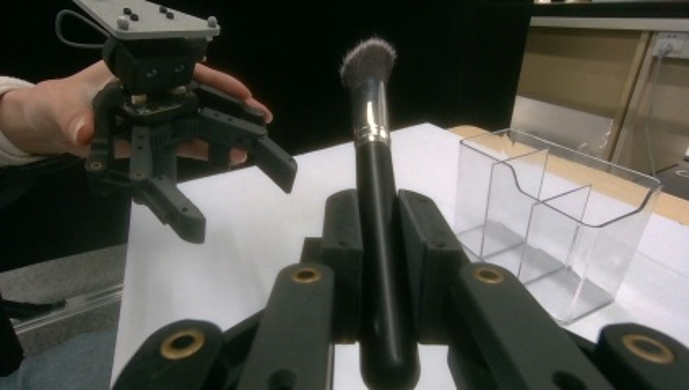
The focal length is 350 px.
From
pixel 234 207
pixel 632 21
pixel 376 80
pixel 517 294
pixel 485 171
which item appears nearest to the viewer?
pixel 517 294

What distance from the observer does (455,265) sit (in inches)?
2.83

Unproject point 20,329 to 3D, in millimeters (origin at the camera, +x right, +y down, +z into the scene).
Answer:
(-1133, 470, 1232)

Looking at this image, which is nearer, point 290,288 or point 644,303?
point 290,288

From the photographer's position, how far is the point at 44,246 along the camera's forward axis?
133.0 centimetres

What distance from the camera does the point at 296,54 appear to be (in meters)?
1.025

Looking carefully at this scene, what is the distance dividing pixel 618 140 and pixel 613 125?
66 mm

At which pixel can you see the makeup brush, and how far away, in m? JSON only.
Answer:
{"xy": [374, 163], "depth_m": 0.116}

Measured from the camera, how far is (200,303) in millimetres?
300

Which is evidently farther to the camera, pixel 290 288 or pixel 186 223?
pixel 186 223

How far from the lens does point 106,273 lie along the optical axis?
1440 millimetres

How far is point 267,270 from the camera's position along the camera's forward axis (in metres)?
0.329

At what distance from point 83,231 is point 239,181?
4.012ft

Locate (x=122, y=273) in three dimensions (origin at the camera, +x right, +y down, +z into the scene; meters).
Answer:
(-0.902, 0.322, 1.432)

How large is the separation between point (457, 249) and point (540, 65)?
200.4cm

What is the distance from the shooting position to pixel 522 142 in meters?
0.308

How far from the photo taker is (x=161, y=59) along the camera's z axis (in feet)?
0.701

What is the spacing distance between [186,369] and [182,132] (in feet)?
0.751
